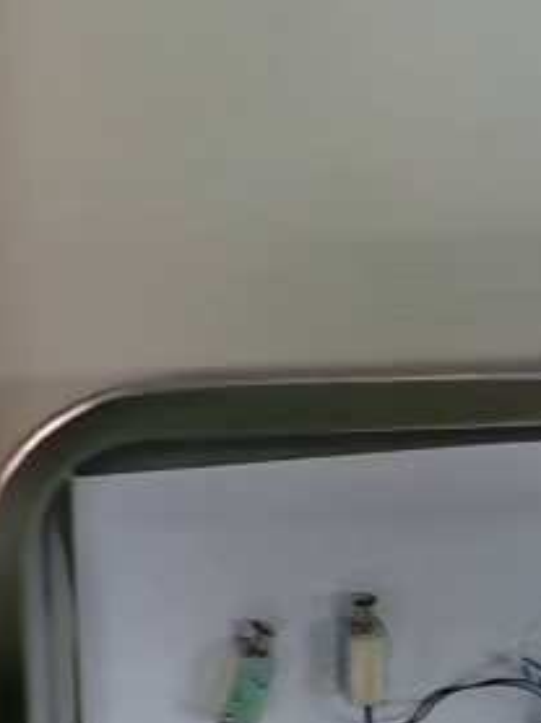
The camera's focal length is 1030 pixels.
please estimate depth for point (167, 565) 257 mm
Compute the norm of the vector from point (167, 565) to point (81, 498). 29 mm
What depth would a depth sensor at the camera report for point (29, 92)? 226 mm
what is distance between point (360, 360) and point (300, 118) 61 mm
